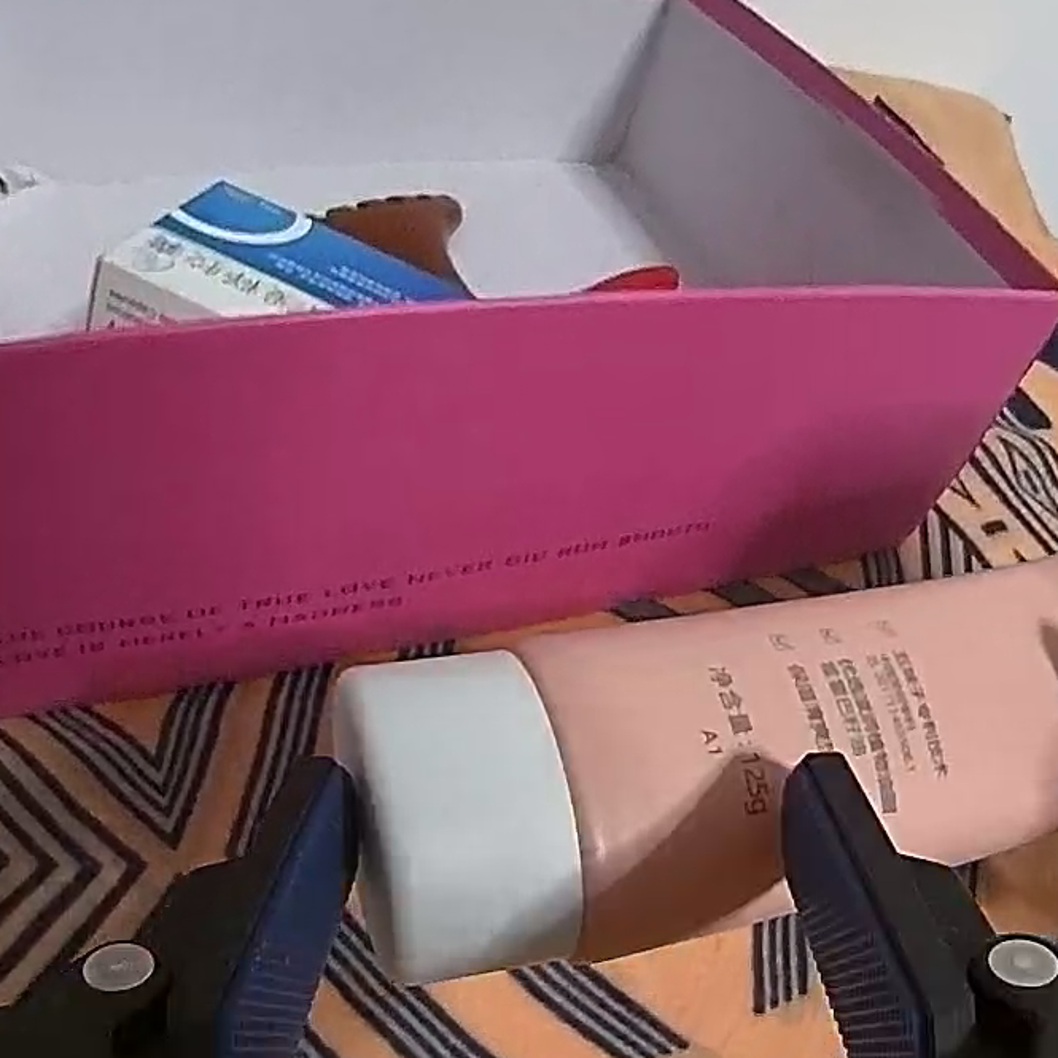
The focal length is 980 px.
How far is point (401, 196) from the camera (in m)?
0.353
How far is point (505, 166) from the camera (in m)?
0.411
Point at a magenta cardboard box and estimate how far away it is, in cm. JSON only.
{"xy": [88, 514], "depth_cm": 16.5}
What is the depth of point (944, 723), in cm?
13.9
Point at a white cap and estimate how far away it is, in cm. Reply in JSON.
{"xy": [468, 866], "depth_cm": 10.8}
